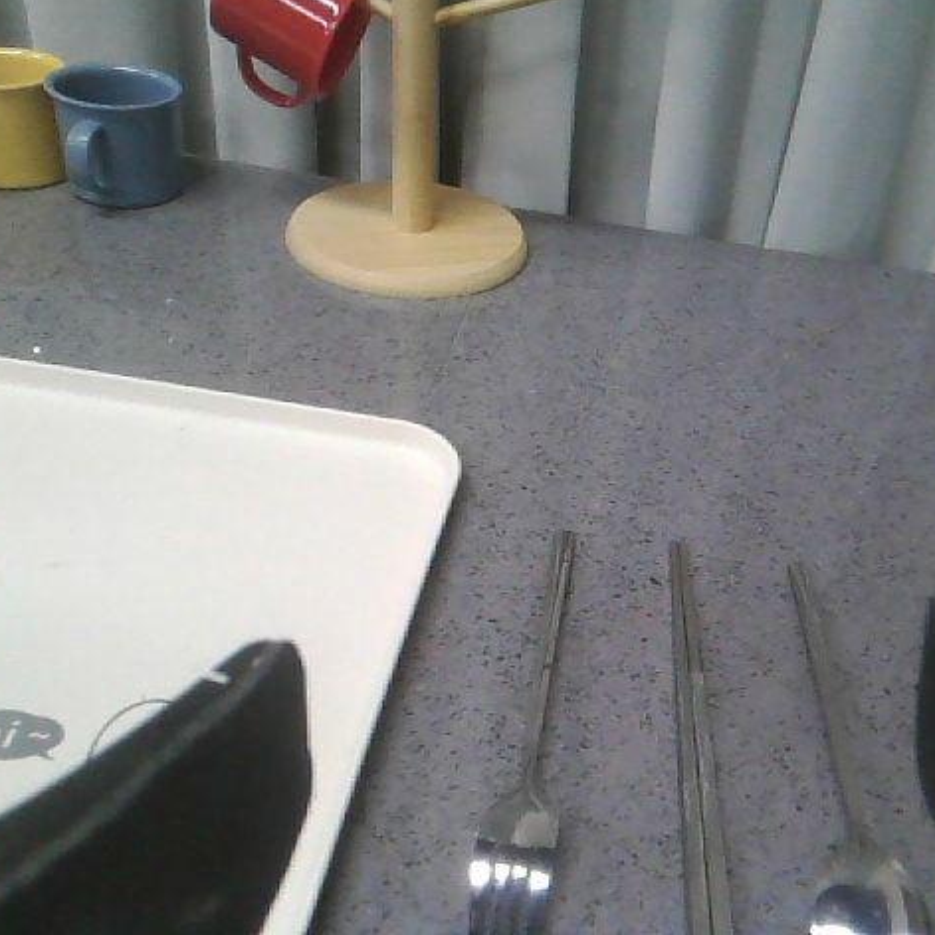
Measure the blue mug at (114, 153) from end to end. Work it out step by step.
Physical size ≈ 9.0 cm
Edge pixels: (113, 65), (116, 206)
Apparent size = √((116 - 113)² + (206 - 65)²) = 141 px
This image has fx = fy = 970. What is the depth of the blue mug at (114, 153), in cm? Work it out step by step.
Depth = focal length × physical size / apparent size = 970 × 9.0 / 141 = 61.9 cm
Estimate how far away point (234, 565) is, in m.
0.383
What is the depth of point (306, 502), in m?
0.416
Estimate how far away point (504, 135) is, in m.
0.667
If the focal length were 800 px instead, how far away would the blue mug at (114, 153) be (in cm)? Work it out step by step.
Depth = focal length × physical size / apparent size = 800 × 9.0 / 141 = 51.1 cm
